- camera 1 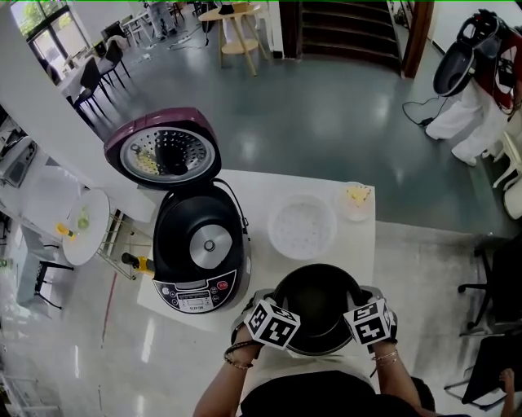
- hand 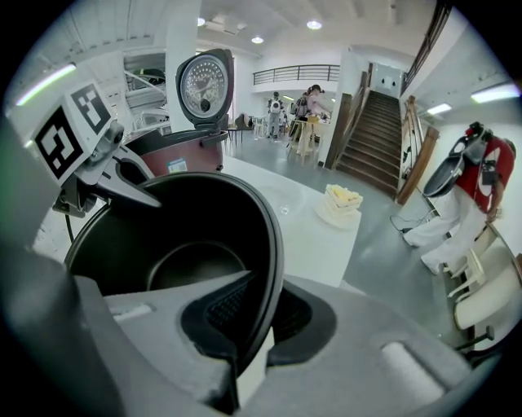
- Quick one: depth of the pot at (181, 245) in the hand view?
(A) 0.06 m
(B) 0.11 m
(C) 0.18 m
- (C) 0.18 m
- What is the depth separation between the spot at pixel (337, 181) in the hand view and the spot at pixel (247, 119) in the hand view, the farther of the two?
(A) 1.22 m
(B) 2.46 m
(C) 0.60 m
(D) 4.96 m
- (A) 1.22 m
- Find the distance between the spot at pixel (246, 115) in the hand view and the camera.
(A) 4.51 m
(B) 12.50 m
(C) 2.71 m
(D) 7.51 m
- (C) 2.71 m
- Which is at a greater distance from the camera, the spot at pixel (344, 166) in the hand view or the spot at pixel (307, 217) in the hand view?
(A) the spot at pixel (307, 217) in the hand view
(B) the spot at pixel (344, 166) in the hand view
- (B) the spot at pixel (344, 166) in the hand view
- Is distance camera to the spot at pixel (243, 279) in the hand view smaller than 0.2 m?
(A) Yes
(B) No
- (A) Yes
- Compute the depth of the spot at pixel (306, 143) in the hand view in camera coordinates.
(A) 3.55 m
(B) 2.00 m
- (B) 2.00 m
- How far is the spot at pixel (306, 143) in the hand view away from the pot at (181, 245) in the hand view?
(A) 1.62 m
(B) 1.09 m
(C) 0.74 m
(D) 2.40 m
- (D) 2.40 m
